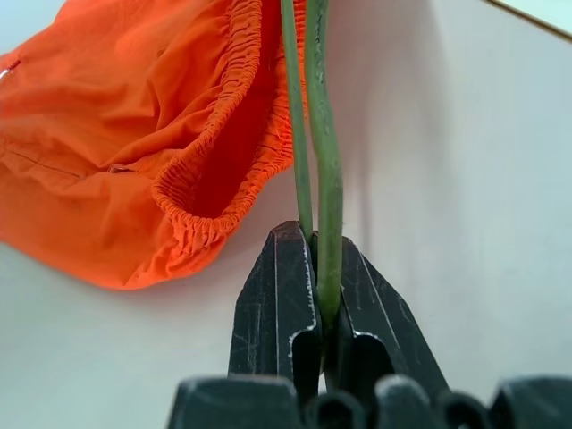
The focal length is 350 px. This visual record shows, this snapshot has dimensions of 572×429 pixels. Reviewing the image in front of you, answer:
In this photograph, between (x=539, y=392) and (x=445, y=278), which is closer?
(x=539, y=392)

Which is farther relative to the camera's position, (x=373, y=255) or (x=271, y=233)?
(x=373, y=255)

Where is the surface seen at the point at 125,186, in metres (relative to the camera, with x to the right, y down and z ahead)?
(-0.071, -0.012, 0.160)

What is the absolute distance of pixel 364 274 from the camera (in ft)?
0.224

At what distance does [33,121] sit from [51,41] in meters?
0.102

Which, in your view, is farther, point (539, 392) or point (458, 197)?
point (458, 197)

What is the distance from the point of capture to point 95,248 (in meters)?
0.164

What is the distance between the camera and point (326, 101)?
66 millimetres

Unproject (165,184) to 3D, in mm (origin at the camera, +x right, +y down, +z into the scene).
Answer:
(-44, -11, 134)

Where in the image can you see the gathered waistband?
(215,134)

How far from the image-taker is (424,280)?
0.150 m

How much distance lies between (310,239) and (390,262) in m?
0.091

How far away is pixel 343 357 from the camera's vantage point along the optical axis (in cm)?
6.1

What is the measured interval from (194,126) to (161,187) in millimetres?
38

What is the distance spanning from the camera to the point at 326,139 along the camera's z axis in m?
0.065

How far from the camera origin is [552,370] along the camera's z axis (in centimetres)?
12.6

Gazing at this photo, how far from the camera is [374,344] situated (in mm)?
58

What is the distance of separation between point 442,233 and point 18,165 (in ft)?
0.793
